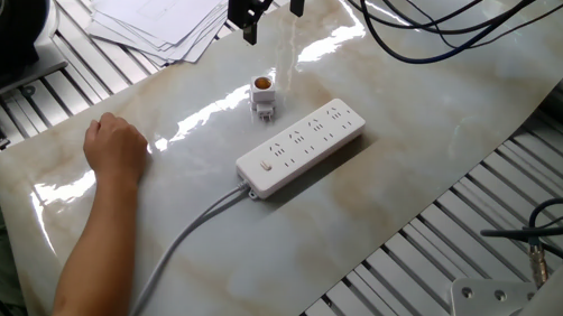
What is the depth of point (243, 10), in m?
0.661
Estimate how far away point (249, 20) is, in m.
0.685
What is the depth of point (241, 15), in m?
0.664
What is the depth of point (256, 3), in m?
0.678
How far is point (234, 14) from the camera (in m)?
0.678
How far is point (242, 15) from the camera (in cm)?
66.5
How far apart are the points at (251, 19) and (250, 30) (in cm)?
2.5
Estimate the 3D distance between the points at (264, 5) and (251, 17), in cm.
2.3
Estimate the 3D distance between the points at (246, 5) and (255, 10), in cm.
2.5
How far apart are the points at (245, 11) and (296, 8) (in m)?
0.122
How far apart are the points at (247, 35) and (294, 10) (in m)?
0.100
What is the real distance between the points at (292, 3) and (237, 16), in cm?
12.1
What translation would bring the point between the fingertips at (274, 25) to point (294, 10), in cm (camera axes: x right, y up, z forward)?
3.0, 2.5, 1.6
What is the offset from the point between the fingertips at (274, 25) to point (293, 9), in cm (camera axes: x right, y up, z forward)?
2.9, 2.7, 1.7
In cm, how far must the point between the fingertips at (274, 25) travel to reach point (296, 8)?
4.3
